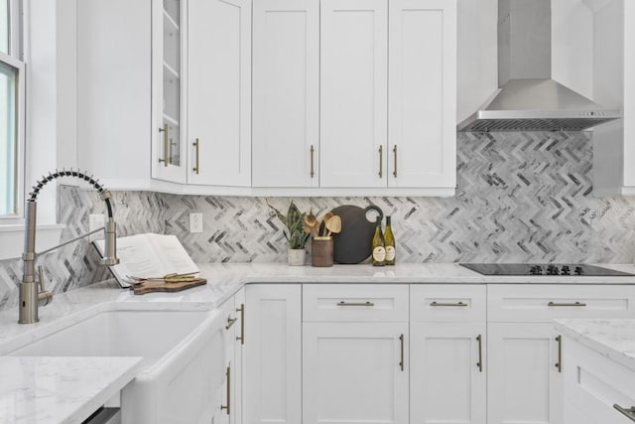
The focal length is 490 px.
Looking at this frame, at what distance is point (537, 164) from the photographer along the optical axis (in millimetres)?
3025

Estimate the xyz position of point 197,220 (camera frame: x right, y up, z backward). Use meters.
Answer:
(-0.75, -0.06, -3.06)

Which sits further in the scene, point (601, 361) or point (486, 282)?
point (486, 282)

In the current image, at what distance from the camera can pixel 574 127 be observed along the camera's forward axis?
9.36ft

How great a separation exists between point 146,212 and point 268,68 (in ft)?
3.47

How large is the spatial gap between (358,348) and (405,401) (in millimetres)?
345

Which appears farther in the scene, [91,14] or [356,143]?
[356,143]

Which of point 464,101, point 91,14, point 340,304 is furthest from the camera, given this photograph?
point 464,101

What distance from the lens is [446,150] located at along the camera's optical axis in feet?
8.89

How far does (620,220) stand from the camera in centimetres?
300

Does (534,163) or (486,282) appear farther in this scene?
(534,163)

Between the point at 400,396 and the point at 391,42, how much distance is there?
1.87 meters

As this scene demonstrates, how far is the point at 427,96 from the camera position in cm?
271

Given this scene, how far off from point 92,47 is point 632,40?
2.70 m

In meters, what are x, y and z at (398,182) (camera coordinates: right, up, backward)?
(0.45, 0.17, -2.73)

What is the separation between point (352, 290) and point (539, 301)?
0.91 metres

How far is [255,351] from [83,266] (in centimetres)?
90

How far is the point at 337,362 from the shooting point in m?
2.44

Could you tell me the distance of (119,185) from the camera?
206 centimetres

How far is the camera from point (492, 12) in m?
3.01

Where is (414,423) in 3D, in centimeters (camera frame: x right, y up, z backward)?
(48, -104, -242)

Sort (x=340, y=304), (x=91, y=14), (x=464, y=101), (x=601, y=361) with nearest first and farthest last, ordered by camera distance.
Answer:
(x=601, y=361) < (x=91, y=14) < (x=340, y=304) < (x=464, y=101)

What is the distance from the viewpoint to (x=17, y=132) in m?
1.78
